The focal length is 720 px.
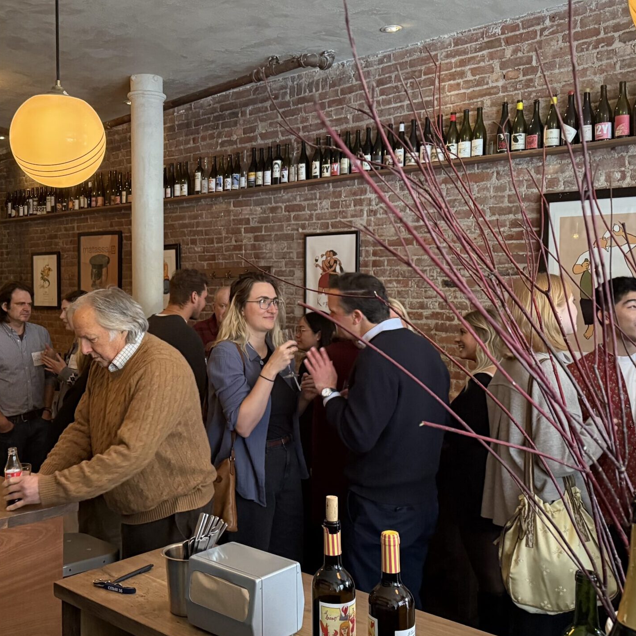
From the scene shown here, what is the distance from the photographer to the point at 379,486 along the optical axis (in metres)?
2.70

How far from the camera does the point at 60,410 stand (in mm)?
3414

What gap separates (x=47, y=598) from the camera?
2673 millimetres

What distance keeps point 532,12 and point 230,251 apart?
2.85 meters

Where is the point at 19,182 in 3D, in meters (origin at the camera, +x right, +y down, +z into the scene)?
(-3.40, -1.55, 8.08)

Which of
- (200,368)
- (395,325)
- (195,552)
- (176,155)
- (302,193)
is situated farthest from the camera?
(176,155)

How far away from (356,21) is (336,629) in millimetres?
3768

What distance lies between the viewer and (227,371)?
2.84 m

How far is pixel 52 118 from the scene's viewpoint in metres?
2.96

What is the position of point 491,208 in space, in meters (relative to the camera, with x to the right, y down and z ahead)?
(1.04, -0.66, 4.31)

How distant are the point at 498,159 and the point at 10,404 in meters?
3.51

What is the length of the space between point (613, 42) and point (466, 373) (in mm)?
3758

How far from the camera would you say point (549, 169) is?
4.19 meters

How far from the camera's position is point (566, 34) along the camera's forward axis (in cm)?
387

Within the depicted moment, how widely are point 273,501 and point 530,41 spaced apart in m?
2.99

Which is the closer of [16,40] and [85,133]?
[85,133]

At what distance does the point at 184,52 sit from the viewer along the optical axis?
486cm

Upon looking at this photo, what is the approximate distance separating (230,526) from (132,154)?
143 inches

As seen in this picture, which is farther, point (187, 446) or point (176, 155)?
point (176, 155)

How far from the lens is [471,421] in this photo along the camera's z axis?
2778 millimetres

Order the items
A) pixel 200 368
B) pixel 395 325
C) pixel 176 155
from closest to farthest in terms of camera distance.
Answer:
pixel 395 325, pixel 200 368, pixel 176 155

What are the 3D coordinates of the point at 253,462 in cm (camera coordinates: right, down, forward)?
(-26, 57, 283)

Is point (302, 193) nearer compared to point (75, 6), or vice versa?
point (75, 6)
